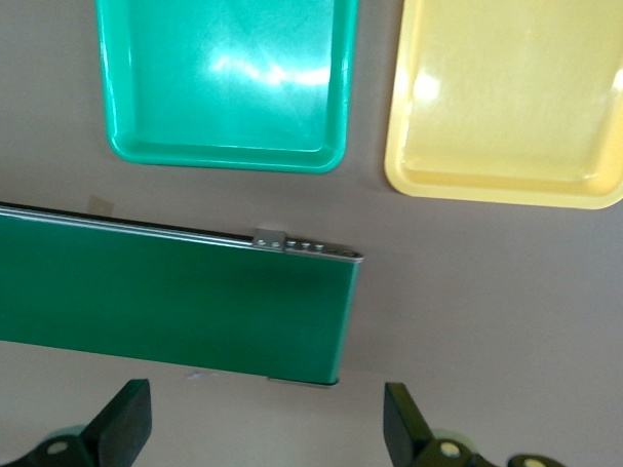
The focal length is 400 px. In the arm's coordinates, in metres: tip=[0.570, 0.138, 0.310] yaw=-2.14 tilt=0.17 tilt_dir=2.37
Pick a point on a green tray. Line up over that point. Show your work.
Green tray: pixel (216, 82)
Going straight down, the gripper lands at: (294, 224)
Gap right in the image ≈ -0.081 m
Gap up in the image ≈ 0.155 m
Image right, in the arm's axes = (cos(yaw), sin(yaw)) = (cos(-2.14), sin(-2.14)) = (-0.539, -0.842)
Image up, in the arm's axes = (-sin(yaw), cos(yaw)) = (0.842, -0.539)
Move = gap right × image right + gap up × image up = -0.081 × (-0.539, -0.842) + 0.155 × (0.842, -0.539) = (0.174, -0.015) m
Goal = tip + move = (0.570, 0.138) + (0.174, -0.015) = (0.744, 0.123) m
Distance to move = √(0.174² + (-0.015)²) = 0.175 m
Lined up to begin with (within 0.02 m)? 0.175 ≥ 0.02, so no
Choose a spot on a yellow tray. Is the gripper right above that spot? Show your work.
Yellow tray: pixel (507, 110)
Going straight down, the gripper lands at: (294, 224)
Gap right in the image ≈ 0.227 m
Gap up in the image ≈ 0.125 m
Image right, in the arm's axes = (cos(yaw), sin(yaw)) = (cos(-2.14), sin(-2.14)) = (-0.539, -0.842)
Image up, in the arm's axes = (-sin(yaw), cos(yaw)) = (0.842, -0.539)
Move = gap right × image right + gap up × image up = 0.227 × (-0.539, -0.842) + 0.125 × (0.842, -0.539) = (-0.017, -0.259) m
Goal = tip + move = (0.570, 0.138) + (-0.017, -0.259) = (0.553, -0.121) m
Distance to move = √((-0.017)² + (-0.259)²) = 0.260 m
Lined up (within 0.02 m)? 0.260 ≥ 0.02, so no
